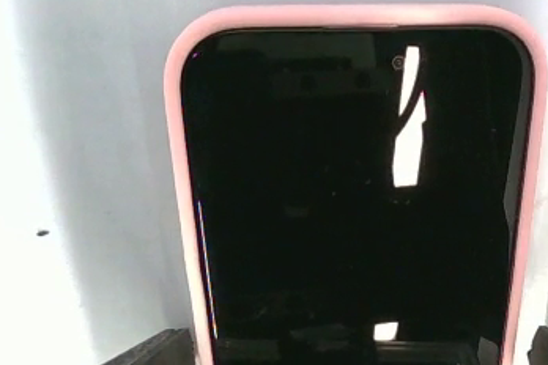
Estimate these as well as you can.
Query: remaining fingertip advance to the phone @ (355, 156)? Tell me briefly.
Result: 1.7 cm more.
Query: The pink case @ (377, 14) closer than 11 cm to the fingertips? Write 1 for yes and 0 for no.
Result: 1
